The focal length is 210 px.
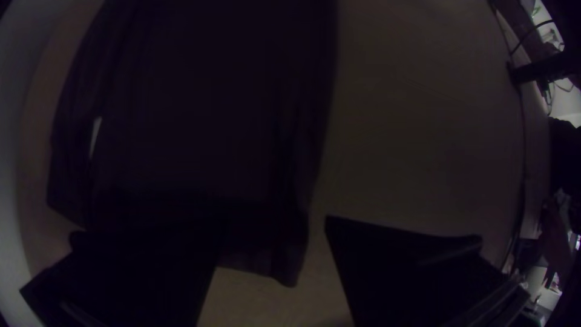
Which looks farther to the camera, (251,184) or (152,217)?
(251,184)

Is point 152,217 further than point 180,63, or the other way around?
point 180,63

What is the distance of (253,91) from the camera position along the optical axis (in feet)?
0.407

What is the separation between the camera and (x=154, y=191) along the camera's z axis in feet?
0.326

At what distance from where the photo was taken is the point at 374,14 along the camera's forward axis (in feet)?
0.421

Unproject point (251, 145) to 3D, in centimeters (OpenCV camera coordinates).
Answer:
(-1.5, -1.3, 12.5)

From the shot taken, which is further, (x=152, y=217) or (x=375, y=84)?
(x=375, y=84)

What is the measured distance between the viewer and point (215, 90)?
0.123 meters

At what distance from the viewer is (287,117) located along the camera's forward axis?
0.413 ft

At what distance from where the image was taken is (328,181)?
0.421 ft

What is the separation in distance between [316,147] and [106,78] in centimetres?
17.0

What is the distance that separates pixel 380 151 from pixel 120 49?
215mm

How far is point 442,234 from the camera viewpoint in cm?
13.1

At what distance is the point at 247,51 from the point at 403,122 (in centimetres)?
12.1

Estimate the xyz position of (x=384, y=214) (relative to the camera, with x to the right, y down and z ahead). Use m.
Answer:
(0.075, 0.033, 0.130)

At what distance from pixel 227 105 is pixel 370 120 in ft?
0.309

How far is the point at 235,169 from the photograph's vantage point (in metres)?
0.124

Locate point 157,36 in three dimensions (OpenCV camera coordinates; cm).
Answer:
(-9.0, -10.0, 11.7)

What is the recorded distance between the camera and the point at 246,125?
124 mm

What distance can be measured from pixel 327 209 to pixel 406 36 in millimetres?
163

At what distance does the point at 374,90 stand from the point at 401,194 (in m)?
0.077
